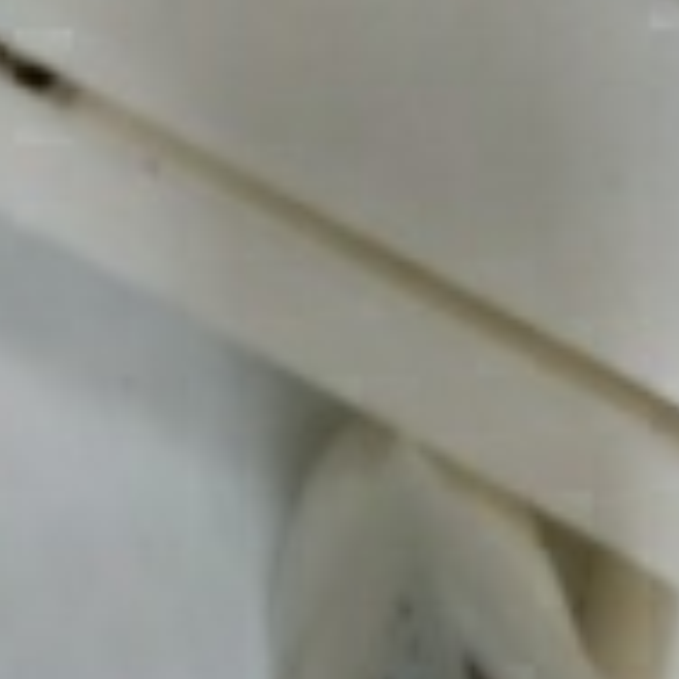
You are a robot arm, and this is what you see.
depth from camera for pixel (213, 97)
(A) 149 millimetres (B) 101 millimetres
(B)
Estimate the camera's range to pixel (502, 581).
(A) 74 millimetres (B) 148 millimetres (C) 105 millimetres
(C)
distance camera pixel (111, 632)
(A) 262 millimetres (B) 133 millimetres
(B)
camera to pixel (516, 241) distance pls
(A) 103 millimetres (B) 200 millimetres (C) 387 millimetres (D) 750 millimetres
(A)
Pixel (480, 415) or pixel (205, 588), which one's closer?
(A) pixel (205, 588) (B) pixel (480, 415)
(B)
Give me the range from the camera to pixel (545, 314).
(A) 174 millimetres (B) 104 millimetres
(B)
